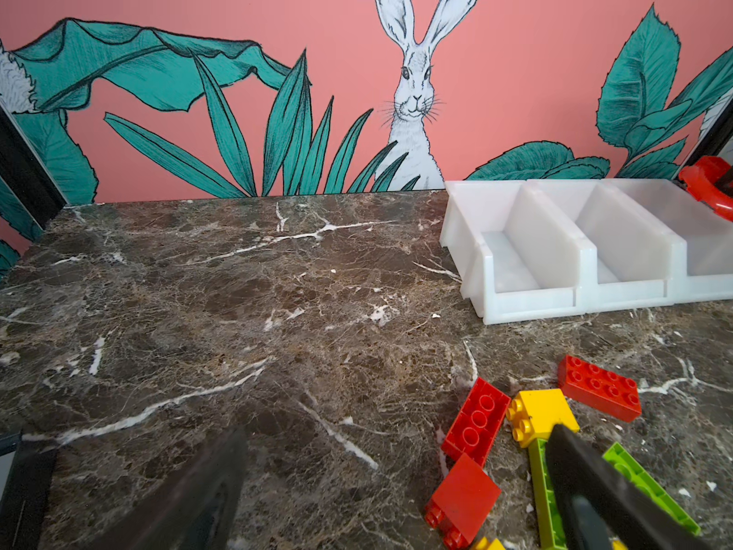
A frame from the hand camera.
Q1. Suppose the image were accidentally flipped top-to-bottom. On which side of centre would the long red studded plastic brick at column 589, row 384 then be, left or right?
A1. right

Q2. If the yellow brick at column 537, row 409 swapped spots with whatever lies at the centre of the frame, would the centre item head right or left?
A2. right

